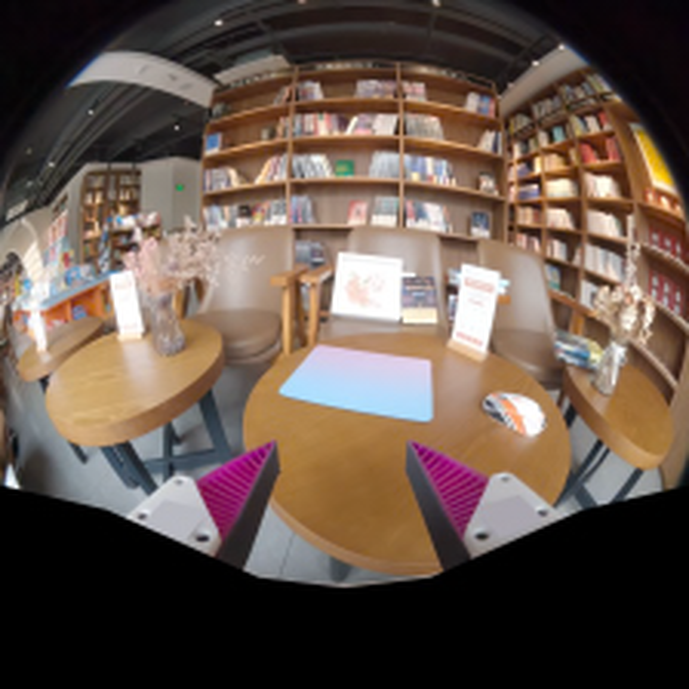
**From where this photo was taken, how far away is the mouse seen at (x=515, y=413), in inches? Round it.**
14 in

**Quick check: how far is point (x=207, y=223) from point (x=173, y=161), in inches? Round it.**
185 in

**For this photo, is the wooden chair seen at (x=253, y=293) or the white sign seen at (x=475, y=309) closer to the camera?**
the white sign

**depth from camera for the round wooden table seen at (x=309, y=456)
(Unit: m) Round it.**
0.33 m

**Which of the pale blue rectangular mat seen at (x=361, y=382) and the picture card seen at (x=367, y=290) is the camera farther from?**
the picture card

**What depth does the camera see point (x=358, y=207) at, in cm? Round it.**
202 cm

